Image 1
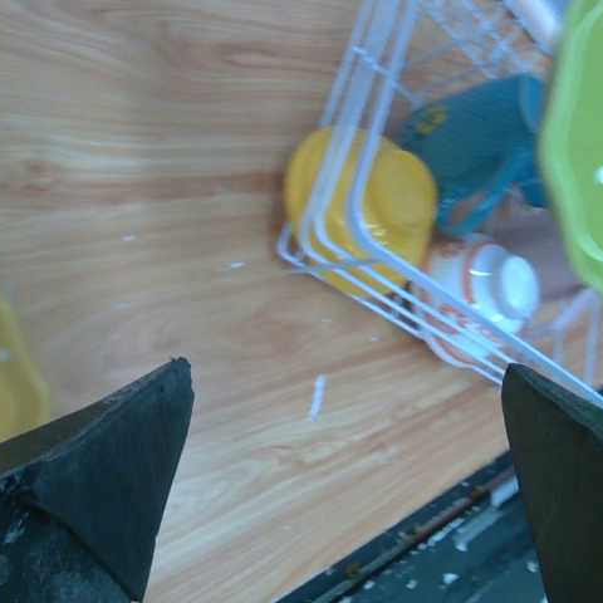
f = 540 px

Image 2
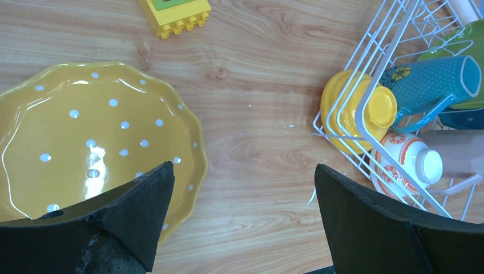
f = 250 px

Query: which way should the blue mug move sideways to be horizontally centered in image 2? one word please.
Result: Left.
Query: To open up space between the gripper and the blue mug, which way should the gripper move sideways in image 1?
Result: Left.
